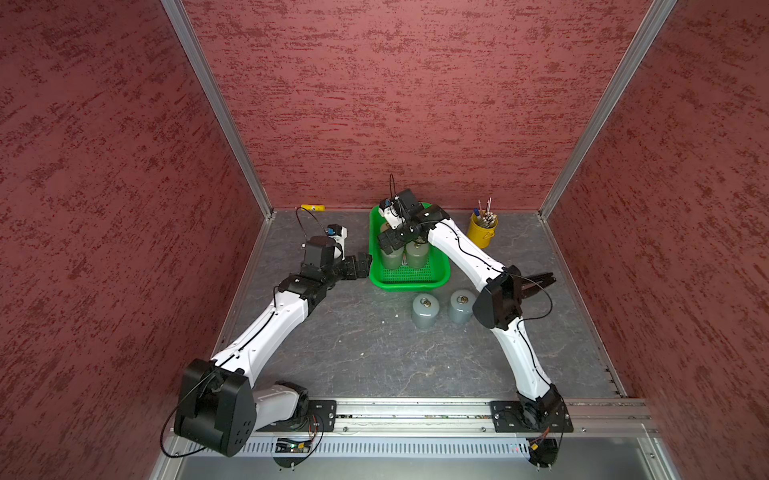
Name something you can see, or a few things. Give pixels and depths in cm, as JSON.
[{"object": "black stapler", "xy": [541, 280], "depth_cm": 99.8}, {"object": "aluminium front rail", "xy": [379, 415], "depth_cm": 76.8}, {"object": "pens in cup", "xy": [486, 219], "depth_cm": 97.7}]
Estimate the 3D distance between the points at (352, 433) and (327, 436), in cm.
6.3
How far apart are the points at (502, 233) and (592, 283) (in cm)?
34.3
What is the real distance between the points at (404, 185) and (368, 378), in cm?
71.5
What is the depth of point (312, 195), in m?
1.216
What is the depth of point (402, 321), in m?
0.924
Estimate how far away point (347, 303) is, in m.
0.964
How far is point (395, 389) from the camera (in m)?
0.801
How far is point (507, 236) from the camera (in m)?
1.157
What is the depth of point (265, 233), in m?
1.195
